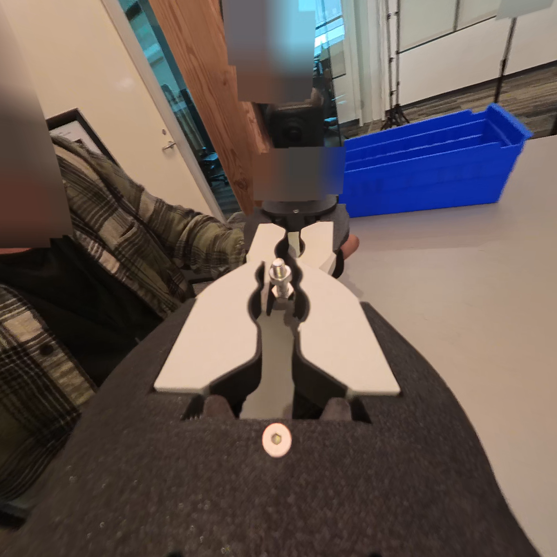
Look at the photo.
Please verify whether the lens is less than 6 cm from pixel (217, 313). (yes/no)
No
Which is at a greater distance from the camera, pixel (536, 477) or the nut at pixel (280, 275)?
As for pixel (536, 477) and the nut at pixel (280, 275), the farther away is pixel (536, 477).
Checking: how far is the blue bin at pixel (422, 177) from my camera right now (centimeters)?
The camera is separated from the blue bin at pixel (422, 177) by 39.1 cm.
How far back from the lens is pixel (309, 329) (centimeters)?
From the lens, pixel (309, 329) is about 8.1 cm away.
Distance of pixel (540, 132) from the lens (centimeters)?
Pixel (540, 132) lies at roughly 202.4 cm from the camera.
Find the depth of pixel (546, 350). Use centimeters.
The distance between the lens and pixel (546, 350) is 21.8 cm.
